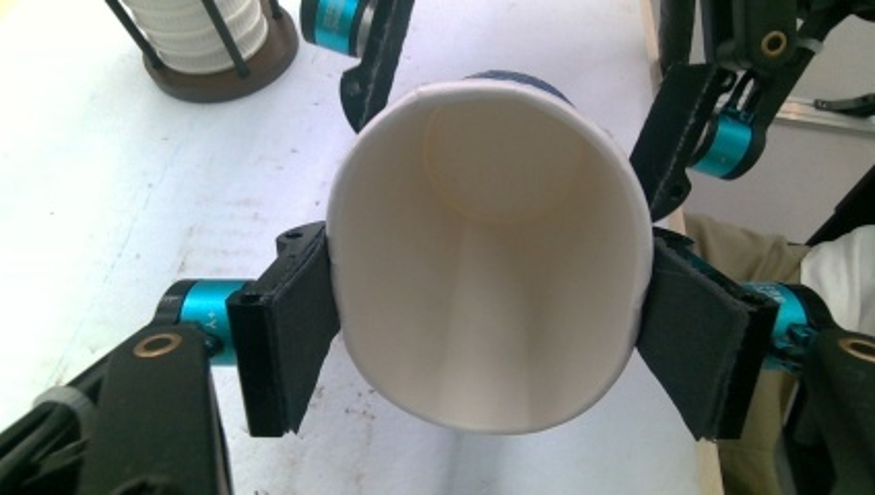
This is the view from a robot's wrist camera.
The cup at (490, 236): how wide in metres? Leave out the unit.
0.064
How far away from the viewer does the cup at (490, 236) sit in metres? Leave out the unit.
0.162
